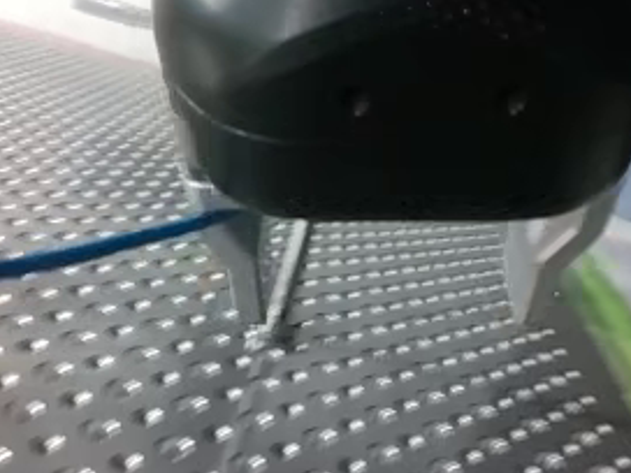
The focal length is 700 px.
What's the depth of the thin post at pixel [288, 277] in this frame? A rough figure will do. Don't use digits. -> twenty-five centimetres
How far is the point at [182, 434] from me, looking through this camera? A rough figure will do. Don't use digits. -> nineteen centimetres
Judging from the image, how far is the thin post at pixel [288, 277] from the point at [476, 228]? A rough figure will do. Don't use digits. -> twenty-six centimetres
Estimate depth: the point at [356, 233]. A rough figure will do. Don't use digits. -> forty centimetres
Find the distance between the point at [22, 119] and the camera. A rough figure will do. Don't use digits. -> forty-one centimetres
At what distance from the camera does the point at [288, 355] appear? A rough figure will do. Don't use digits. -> twenty-five centimetres
